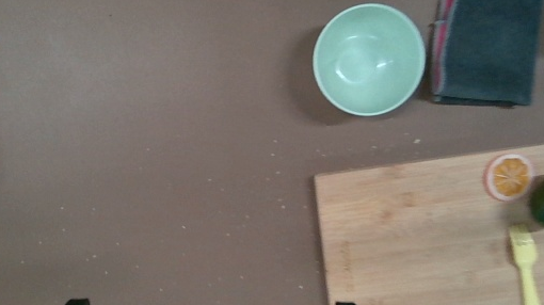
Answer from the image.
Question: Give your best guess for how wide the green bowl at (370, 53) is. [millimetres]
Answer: approx. 120 millimetres

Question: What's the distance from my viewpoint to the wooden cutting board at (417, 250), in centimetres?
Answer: approx. 51.5 centimetres

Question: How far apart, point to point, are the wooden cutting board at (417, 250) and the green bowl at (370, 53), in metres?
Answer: approx. 0.249 metres

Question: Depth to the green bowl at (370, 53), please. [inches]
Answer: approx. 19.1 inches

